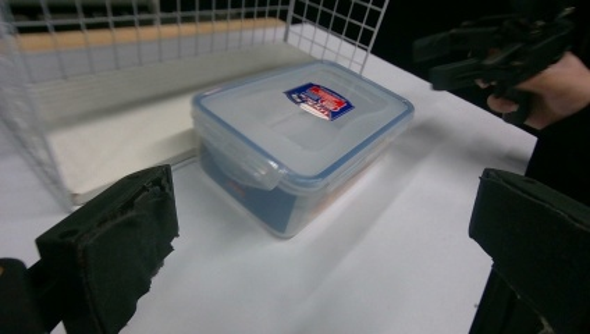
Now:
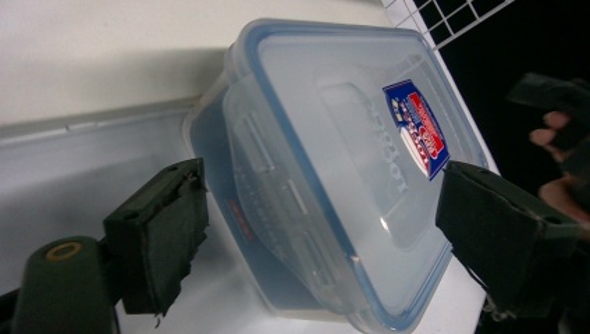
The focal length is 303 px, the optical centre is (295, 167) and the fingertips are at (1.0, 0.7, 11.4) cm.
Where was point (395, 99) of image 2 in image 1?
[295, 93]
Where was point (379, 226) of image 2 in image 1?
[291, 145]
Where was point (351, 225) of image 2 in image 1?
[267, 146]
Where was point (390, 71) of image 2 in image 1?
[290, 84]
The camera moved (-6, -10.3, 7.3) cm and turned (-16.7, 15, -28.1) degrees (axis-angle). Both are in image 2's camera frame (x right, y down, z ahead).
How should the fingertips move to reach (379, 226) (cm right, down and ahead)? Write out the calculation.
In image 1: (291, 145)
Lens distortion: small
With the camera's turn undone = (291, 145) rotated by (16.7, -15, 28.1) degrees = (245, 33)
Disparity in y = 33 - 226 = -193 px
Pixels from centre = 33 - 167 = -134 px
Depth = (focal length * move down - pixels from centre * move ahead) / disparity = (303 * (-10.3) - (-134) * 7.3) / (-193) = (-3120.9 - (-978.2)) / (-193) = -2142.7 / (-193) = 11.1 cm
Right of the camera = (x - centre x) * depth / focal length = (379 - 295) * 11.1 / 303 = 3.1 cm
Down from the camera = (y - centre y) * depth / focal length = (226 - 167) * 11.1 / 303 = 2.2 cm
From the fingertips = (right, down, depth) - fingertips = (3.1, 2.2, 11.1) - (1.0, 0.7, 11.4) = (2.1, 1.5, -0.3) cm
Is that point where the fingertips would close? maybe
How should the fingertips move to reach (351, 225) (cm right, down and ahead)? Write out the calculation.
In image 1: (267, 146)
Lens distortion: small
With the camera's turn undone = (267, 146) rotated by (16.7, -15, 28.1) degrees = (219, 19)
Disparity in y = 19 - 225 = -206 px
Pixels from centre = 19 - 167 = -148 px
Depth = (focal length * move down - pixels from centre * move ahead) / disparity = (303 * (-10.3) - (-148) * 7.3) / (-206) = (-3120.9 - (-1080.4)) / (-206) = -2040.5 / (-206) = 9.9 cm
Right of the camera = (x - centre x) * depth / focal length = (351 - 295) * 9.9 / 303 = 1.8 cm
Down from the camera = (y - centre y) * depth / focal length = (225 - 167) * 9.9 / 303 = 1.9 cm
From the fingertips = (right, down, depth) - fingertips = (1.8, 1.9, 9.9) - (1.0, 0.7, 11.4) = (0.8, 1.2, -1.5) cm
Is that point where the fingertips would close? yes
